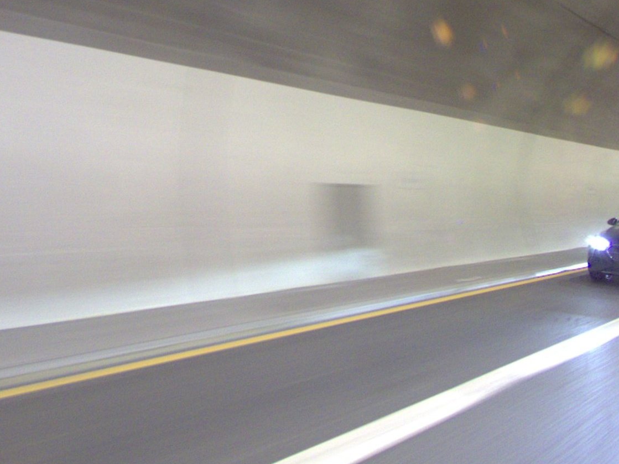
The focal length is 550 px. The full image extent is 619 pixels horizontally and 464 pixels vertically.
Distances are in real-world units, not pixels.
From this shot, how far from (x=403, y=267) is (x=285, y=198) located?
9.84ft

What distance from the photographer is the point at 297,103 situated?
845cm

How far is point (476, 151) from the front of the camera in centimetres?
1260

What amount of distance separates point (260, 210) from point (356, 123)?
2.59 m

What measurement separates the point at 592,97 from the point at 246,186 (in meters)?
12.0

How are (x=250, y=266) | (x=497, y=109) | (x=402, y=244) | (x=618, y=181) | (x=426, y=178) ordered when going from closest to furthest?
(x=250, y=266), (x=402, y=244), (x=426, y=178), (x=497, y=109), (x=618, y=181)

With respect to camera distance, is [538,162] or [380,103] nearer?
[380,103]

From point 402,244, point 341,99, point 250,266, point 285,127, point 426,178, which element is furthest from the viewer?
point 426,178

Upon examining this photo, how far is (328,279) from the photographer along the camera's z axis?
8862mm

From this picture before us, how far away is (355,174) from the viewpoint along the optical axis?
9.69 meters

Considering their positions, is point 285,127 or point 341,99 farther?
point 341,99

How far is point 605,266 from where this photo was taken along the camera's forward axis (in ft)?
33.8

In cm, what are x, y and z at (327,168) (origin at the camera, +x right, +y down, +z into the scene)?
(28, -103, 918)

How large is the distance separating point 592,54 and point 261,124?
10.1m

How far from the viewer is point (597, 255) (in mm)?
10491

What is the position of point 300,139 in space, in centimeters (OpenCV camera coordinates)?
(-15, -141, 864)

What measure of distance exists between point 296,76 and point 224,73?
135cm

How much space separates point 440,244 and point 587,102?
7.52 meters

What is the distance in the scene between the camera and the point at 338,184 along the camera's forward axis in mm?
9369

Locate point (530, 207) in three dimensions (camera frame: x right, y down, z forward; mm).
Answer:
(5664, -639, 14793)

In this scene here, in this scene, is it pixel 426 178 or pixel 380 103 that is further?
pixel 426 178

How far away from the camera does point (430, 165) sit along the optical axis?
1137 centimetres

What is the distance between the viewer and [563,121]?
50.2 ft
